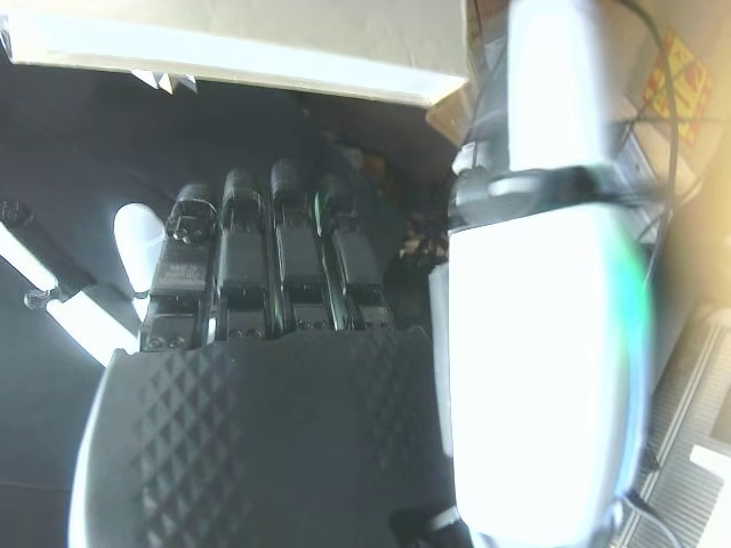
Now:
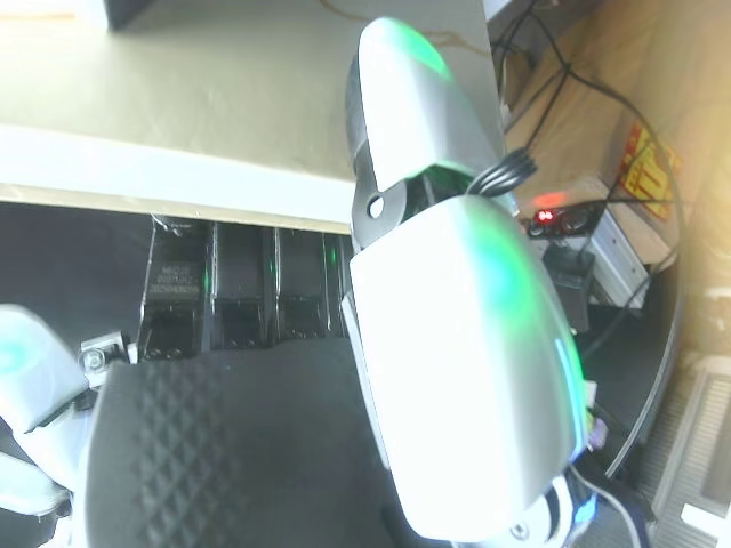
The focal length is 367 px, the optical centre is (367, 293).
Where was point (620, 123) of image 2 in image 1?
[648, 37]
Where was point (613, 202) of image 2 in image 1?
[640, 122]
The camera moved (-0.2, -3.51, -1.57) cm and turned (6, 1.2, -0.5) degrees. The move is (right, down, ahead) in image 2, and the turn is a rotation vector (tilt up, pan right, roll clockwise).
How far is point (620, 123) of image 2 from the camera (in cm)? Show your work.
Same point in image 1: (648, 37)
Lens distortion: too large to triangulate
Estimated depth ≈ 41.5 cm
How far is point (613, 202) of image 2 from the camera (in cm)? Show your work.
Same point in image 1: (640, 122)
Lens distortion: too large to triangulate
Estimated depth ≈ 41.3 cm
